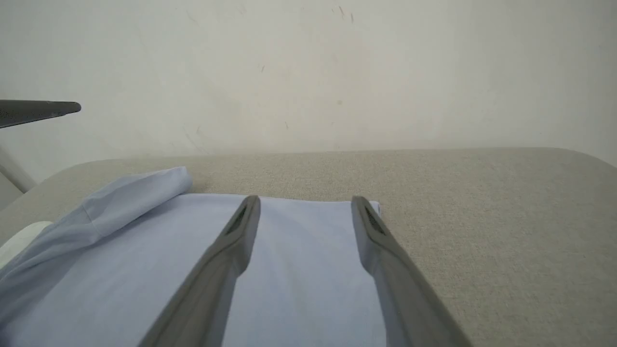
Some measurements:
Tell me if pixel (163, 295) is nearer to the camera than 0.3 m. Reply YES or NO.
YES
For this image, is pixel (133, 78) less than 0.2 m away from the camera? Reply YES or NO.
NO
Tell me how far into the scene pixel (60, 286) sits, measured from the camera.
The camera sees pixel (60, 286) at a depth of 0.245 m.
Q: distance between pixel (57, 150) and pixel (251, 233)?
Straight-line distance, pixel (57, 150) to pixel (251, 233): 1.011 m.
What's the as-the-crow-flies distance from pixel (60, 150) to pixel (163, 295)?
Pixel (60, 150) and pixel (163, 295) sit about 0.842 m from each other.
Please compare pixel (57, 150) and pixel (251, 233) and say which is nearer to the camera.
Of pixel (251, 233) and pixel (57, 150), the one nearer the lens is pixel (251, 233).
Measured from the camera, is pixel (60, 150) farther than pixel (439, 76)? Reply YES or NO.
YES
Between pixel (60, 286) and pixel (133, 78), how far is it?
A string stretched from pixel (133, 78) to pixel (60, 286) would measure 0.468 m.
